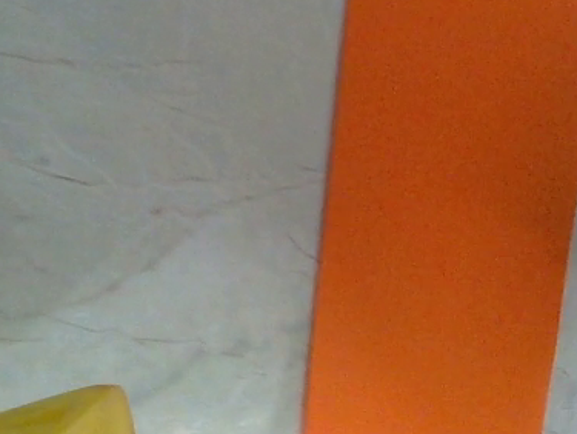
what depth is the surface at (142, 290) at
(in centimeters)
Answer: 13.8 cm
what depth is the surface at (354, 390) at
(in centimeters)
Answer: 17.6 cm
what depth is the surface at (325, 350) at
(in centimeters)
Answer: 16.8 cm
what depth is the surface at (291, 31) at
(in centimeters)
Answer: 14.5 cm
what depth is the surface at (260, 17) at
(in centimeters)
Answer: 14.1 cm
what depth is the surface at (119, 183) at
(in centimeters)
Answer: 13.1 cm
